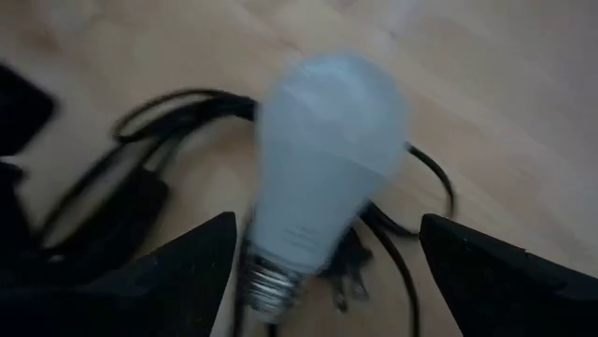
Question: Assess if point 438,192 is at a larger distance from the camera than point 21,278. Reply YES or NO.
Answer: YES

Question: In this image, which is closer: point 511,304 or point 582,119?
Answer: point 511,304

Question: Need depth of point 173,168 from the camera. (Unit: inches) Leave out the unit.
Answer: 7.3

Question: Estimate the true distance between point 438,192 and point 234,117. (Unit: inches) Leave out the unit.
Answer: 5.1

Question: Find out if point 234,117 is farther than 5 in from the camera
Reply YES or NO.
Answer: YES

